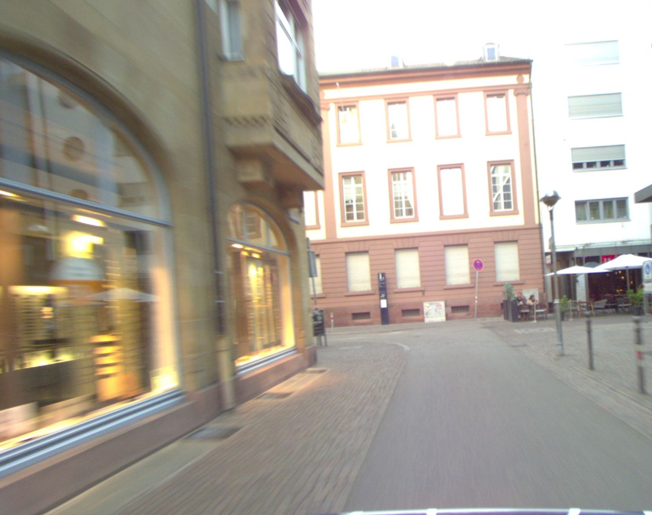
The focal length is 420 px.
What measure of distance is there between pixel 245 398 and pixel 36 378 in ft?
20.9

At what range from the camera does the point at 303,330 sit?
9.71 metres

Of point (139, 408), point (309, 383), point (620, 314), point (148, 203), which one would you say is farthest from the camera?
point (620, 314)

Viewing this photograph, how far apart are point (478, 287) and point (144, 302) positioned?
18676mm

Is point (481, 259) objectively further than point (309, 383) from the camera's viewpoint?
Yes

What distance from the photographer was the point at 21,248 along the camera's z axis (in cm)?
1115

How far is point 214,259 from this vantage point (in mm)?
6552

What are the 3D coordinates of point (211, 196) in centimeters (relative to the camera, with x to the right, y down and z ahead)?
(-148, -82, 664)

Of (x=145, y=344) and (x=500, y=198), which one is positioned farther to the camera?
(x=500, y=198)

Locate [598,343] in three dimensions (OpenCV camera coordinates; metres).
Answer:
(7.35, 2.26, 9.92)

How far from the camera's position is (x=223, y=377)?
6.10 metres

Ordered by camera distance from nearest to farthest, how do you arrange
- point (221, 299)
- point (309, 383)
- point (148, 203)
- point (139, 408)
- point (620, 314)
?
point (139, 408)
point (148, 203)
point (221, 299)
point (309, 383)
point (620, 314)

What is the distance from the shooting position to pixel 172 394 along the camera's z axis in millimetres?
5617

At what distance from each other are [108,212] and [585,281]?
69.8ft

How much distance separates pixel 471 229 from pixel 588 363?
1489 cm

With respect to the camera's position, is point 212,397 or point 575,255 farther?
point 575,255

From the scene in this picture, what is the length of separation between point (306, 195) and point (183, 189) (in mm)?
3723

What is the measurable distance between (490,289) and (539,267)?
9.48ft

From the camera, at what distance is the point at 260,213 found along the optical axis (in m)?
8.54

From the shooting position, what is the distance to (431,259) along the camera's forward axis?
22.4 metres

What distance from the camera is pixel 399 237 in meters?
22.9

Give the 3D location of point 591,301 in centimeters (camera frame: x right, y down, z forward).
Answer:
(1294, 205, 1817)

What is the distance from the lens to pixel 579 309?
65.7 feet
